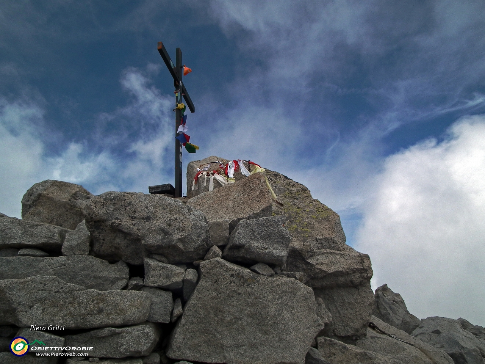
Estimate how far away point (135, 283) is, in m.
4.484
